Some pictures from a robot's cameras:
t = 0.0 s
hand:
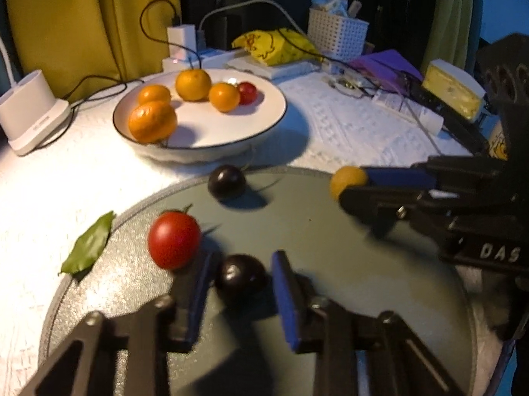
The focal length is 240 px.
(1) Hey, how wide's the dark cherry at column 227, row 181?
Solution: Close to 2.6cm.
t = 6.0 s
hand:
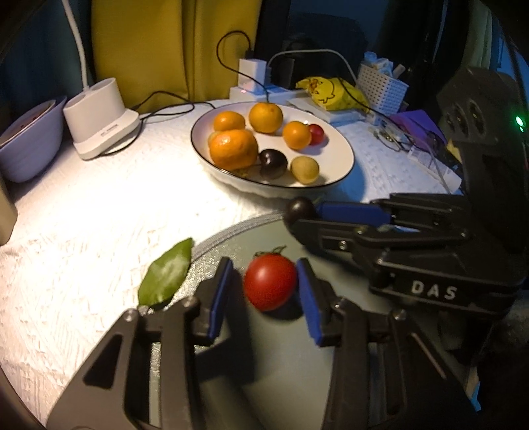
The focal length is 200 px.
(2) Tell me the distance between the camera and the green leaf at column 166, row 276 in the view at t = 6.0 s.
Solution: The green leaf at column 166, row 276 in the view at t = 6.0 s sits about 11.8cm away.
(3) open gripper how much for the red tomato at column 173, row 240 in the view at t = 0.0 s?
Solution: Looks like 2.9cm.
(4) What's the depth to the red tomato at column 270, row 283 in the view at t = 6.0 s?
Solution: 10.2cm.
